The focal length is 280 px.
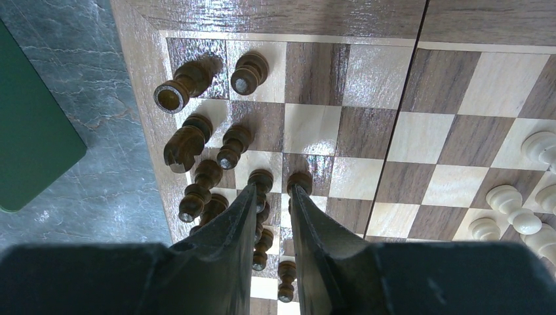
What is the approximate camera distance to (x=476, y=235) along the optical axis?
17.5cm

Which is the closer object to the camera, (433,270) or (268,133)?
(433,270)

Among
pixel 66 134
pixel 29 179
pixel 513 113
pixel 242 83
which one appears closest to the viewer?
pixel 242 83

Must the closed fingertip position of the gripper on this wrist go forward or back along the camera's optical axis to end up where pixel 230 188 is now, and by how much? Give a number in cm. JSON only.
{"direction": "forward", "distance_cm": 3.5}

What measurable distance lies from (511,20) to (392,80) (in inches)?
2.01

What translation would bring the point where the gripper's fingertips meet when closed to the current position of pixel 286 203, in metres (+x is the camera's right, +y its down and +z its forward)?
(0.008, 0.012, 0.037)

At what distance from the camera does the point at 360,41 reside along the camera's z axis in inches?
5.06

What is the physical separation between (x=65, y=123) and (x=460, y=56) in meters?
0.242

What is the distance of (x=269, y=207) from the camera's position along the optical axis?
0.189 metres

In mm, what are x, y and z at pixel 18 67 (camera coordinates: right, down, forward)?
(-157, -55, 170)

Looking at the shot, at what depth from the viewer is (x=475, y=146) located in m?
0.151

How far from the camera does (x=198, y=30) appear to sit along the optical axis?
0.439ft

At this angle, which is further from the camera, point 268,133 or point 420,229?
point 420,229

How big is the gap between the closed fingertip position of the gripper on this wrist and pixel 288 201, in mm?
39

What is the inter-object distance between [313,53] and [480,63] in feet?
0.253

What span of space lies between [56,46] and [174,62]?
0.088 meters

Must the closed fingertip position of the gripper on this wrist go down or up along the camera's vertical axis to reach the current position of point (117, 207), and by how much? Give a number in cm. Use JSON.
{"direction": "down", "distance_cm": 2.5}

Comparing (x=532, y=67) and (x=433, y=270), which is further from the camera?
(x=532, y=67)

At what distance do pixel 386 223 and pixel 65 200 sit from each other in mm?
263

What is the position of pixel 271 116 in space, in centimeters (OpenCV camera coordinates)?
(-0.3, -2.3, 15.4)

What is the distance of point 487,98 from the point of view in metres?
0.137

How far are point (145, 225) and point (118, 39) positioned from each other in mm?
158

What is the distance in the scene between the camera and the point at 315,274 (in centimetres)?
6.1

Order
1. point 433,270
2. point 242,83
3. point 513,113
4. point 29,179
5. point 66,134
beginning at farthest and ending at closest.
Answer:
point 66,134
point 29,179
point 513,113
point 242,83
point 433,270

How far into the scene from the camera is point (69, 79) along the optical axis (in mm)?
181

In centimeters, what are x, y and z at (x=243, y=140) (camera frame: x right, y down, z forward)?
(-1.8, -0.9, 15.4)

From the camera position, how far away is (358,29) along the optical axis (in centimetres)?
12.6
